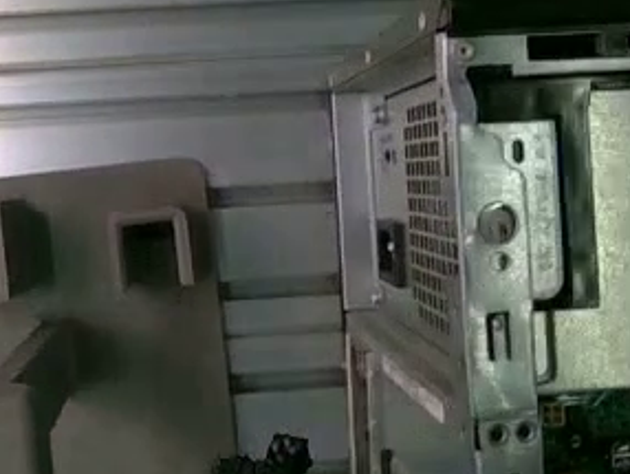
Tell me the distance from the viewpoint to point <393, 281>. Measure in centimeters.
Somewhere near 33.8cm.
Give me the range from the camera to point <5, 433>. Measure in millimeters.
Approximately 223mm.
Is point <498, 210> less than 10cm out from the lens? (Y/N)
N
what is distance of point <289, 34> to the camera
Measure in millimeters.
Looks like 372mm.
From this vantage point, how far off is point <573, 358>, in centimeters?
It's roughly 23.2cm from the lens.
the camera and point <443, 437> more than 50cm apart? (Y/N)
N
